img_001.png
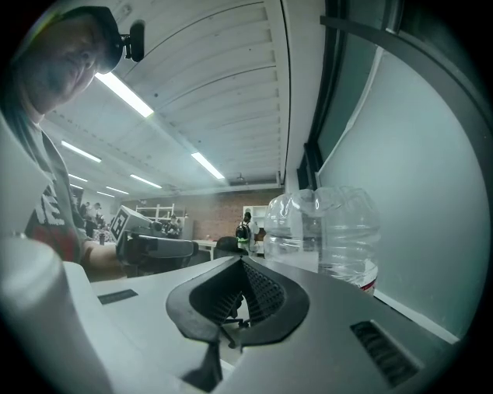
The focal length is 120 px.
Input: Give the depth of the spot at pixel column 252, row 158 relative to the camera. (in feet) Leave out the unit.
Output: 9.0
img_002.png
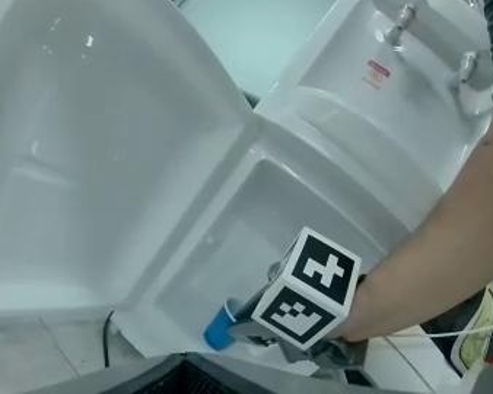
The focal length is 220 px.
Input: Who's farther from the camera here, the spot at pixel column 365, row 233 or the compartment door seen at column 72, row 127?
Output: spot at pixel column 365, row 233
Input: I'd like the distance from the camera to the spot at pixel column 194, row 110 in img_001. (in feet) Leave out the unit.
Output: 4.7
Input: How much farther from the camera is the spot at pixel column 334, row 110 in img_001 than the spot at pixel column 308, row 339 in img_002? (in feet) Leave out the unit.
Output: 2.5
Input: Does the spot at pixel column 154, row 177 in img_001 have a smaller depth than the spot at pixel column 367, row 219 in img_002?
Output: No.
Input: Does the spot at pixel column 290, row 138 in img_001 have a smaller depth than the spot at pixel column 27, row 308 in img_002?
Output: No.
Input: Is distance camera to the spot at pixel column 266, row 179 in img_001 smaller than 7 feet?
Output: No.
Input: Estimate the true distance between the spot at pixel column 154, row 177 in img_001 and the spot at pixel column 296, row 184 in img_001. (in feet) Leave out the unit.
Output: 13.5
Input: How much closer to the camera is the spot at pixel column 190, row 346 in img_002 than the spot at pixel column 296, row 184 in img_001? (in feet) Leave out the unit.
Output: 7.3
